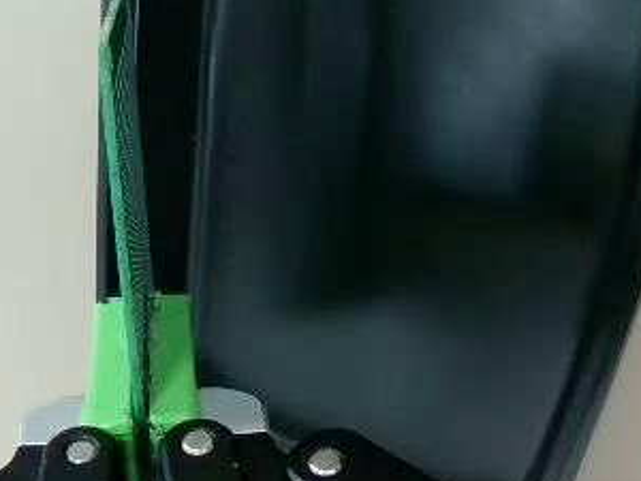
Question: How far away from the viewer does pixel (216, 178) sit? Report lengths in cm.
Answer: 21.5 cm

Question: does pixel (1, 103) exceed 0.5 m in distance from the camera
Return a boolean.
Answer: False

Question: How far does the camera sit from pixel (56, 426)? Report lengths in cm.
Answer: 11.5 cm

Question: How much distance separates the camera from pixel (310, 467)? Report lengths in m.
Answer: 0.104 m

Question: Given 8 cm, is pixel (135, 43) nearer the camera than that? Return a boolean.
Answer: False

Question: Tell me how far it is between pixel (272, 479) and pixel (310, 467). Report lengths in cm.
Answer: 0.6 cm

